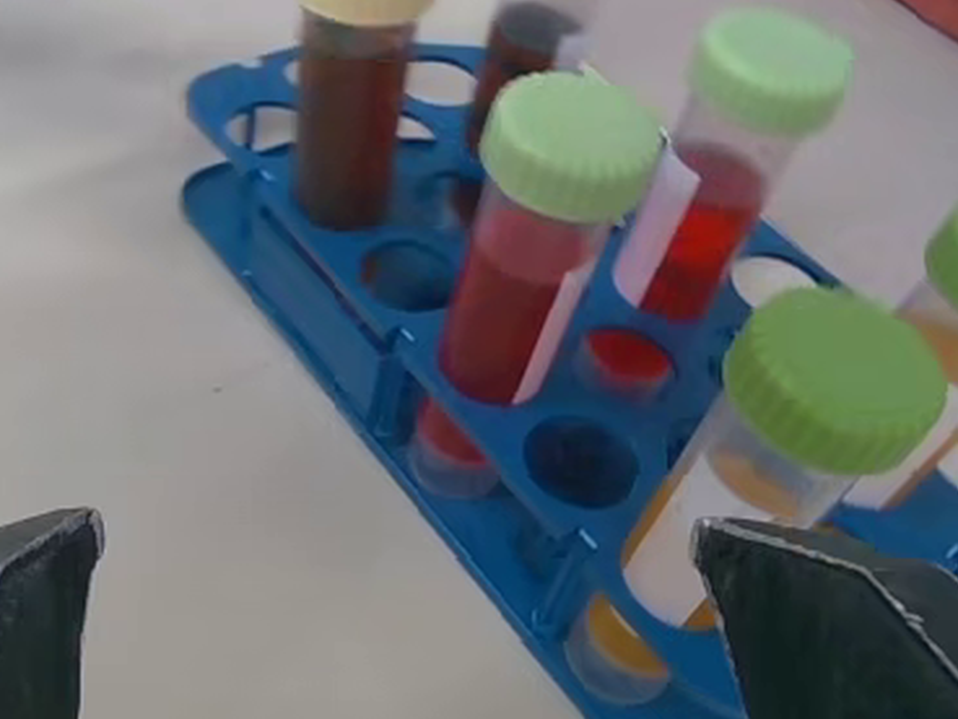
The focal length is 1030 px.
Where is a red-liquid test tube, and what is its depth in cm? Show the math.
Location: (769, 71)
Edge pixels: (676, 320), (791, 14)
Apparent size = sqrt((791 - 676)^2 + (320 - 14)^2) = 327 px
Physical size: about 7.6 cm
Distance = focal length * physical size / apparent size = 1030 * 7.6 / 327 = 23.9 cm
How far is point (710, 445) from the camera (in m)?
0.190
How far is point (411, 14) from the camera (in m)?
0.238
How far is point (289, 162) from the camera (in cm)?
28.4
